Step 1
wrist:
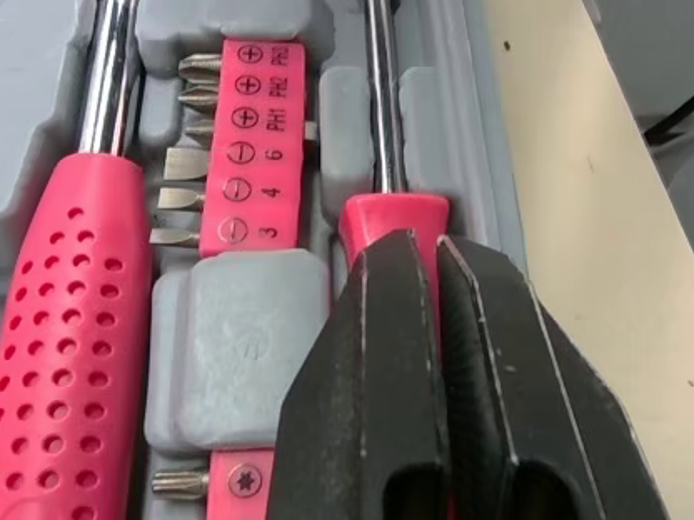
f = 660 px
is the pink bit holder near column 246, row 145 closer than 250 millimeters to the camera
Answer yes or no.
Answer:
yes
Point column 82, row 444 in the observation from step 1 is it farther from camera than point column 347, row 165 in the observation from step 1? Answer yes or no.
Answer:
no
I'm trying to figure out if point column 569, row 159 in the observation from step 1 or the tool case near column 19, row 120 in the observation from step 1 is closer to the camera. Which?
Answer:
tool case near column 19, row 120 in the observation from step 1
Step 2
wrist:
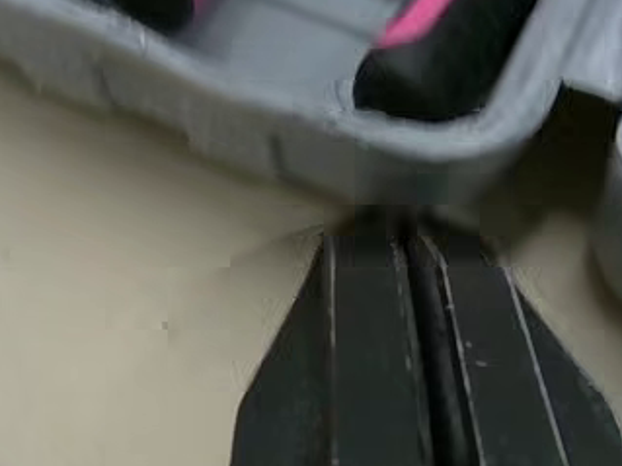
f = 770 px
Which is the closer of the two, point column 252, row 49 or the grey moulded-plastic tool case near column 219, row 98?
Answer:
grey moulded-plastic tool case near column 219, row 98
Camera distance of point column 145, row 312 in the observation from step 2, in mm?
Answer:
100
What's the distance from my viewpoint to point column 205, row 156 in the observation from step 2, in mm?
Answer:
108
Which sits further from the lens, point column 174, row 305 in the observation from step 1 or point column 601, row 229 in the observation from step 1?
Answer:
point column 601, row 229 in the observation from step 1
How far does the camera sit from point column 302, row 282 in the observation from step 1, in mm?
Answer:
105
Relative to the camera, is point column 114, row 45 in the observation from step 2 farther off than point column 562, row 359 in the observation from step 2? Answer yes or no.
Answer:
yes
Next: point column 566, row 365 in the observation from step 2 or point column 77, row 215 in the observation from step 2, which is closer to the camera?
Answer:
point column 566, row 365 in the observation from step 2
